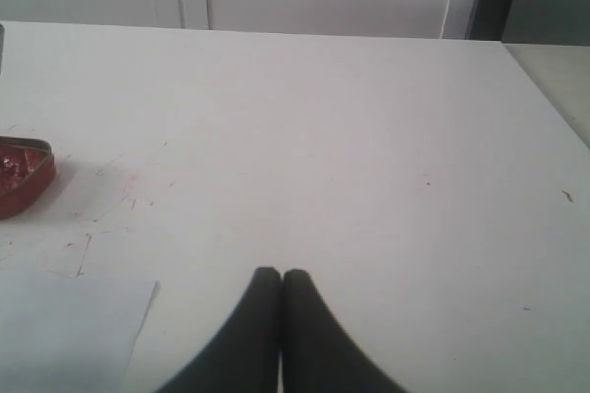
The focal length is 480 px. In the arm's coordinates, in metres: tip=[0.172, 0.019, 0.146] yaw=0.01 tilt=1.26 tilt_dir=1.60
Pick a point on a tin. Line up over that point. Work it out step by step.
Tin: at (7, 171)
Where the gripper would land: below the image
Offset right in the image ≈ -0.229 m
Offset up in the image ≈ 0.241 m
Image right, in the arm's axes = (cos(yaw), sin(yaw)) = (cos(0.01), sin(0.01)) = (1.000, 0.010)
Image up, in the arm's axes = (-sin(yaw), cos(yaw)) = (-0.010, 1.000)
Move = offset right × image right + offset up × image up = -0.229 × (1.000, 0.010) + 0.241 × (-0.010, 1.000) = (-0.231, 0.239) m
New position = tip + move = (0.172, 0.019) + (-0.231, 0.239) = (-0.059, 0.258) m
Distance to move = √((-0.231)² + 0.239²) = 0.332 m
Lined up before moving (within 0.02 m)? 0.332 ≥ 0.02, so no
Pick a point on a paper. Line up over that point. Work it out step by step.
Paper: at (60, 350)
Where the gripper would land: below the image
Offset right in the image ≈ -0.136 m
Offset up in the image ≈ 0.087 m
Image right, in the arm's axes = (cos(yaw), sin(yaw)) = (cos(0.01), sin(0.01)) = (1.000, 0.010)
Image up, in the arm's axes = (-sin(yaw), cos(yaw)) = (-0.010, 1.000)
Move = offset right × image right + offset up × image up = -0.136 × (1.000, 0.010) + 0.087 × (-0.010, 1.000) = (-0.137, 0.086) m
New position = tip + move = (0.172, 0.019) + (-0.137, 0.086) = (0.035, 0.105) m
Distance to move = √((-0.137)² + 0.086²) = 0.162 m
Lined up before moving (within 0.02 m)? 0.162 ≥ 0.02, so no
